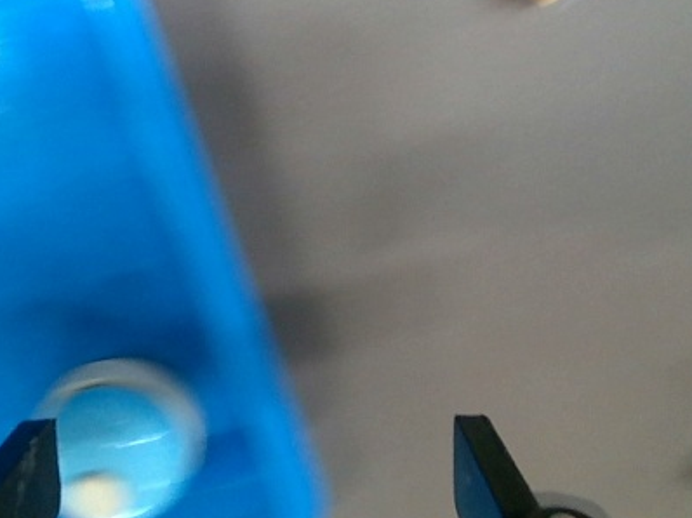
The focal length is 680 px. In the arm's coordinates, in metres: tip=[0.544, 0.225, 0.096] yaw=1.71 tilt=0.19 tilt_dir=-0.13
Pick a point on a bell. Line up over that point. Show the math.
Bell: pixel (113, 444)
Going straight down, the gripper lands at: (281, 263)
Offset right in the picture ≈ -0.062 m
Offset up in the picture ≈ -0.058 m
Picture right, in the arm's axes = (cos(yaw), sin(yaw)) = (cos(1.71), sin(1.71)) = (-0.139, 0.990)
Picture up, in the arm's axes = (-sin(yaw), cos(yaw)) = (-0.990, -0.139)
Move = offset right × picture right + offset up × picture up = -0.062 × (-0.139, 0.990) + (-0.058) × (-0.990, -0.139) = (0.066, -0.053) m
New position = tip + move = (0.544, 0.225) + (0.066, -0.053) = (0.610, 0.172) m
Distance to move = √(0.066² + (-0.053)²) = 0.085 m
Lined up to begin with (within 0.02 m)? 0.085 ≥ 0.02, so no
